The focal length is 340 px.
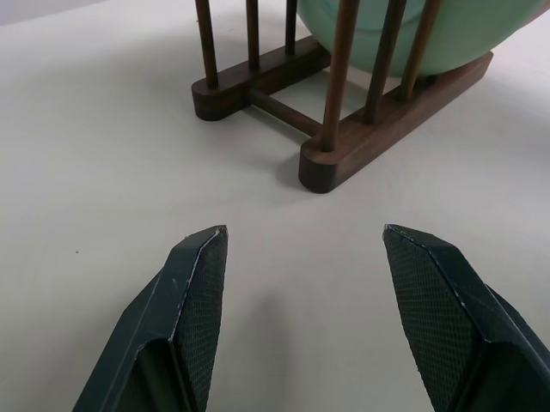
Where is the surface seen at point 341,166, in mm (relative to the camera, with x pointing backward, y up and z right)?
(-176, 21, 34)

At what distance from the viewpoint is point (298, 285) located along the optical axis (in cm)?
13.9

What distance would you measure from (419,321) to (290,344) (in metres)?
0.055

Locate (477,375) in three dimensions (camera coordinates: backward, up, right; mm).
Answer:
(-61, -31, 37)

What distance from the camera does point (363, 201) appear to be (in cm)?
18.3

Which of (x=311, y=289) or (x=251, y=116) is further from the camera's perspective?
(x=251, y=116)

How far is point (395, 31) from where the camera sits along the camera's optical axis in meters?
0.156

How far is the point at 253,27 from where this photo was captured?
0.725ft

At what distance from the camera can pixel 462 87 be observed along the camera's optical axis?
0.853 feet

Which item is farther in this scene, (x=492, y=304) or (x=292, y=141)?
(x=292, y=141)

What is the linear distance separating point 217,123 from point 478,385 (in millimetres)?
204

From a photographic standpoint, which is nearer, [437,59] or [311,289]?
[311,289]

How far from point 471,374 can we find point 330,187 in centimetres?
12.8

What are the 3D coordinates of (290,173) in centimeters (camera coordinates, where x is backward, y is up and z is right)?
(-19.5, 1.9, 0.9)

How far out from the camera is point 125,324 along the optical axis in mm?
62

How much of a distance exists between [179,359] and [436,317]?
0.174 ft

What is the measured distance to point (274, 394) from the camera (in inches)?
4.31

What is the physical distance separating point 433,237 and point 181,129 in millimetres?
183

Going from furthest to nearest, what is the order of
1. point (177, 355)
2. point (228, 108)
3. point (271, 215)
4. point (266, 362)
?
point (228, 108) > point (271, 215) > point (266, 362) > point (177, 355)

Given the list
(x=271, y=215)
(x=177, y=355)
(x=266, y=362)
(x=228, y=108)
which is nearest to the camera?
(x=177, y=355)

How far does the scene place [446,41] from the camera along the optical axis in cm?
18.4

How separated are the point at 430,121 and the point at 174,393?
0.779ft

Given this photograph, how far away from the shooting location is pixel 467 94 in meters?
0.265
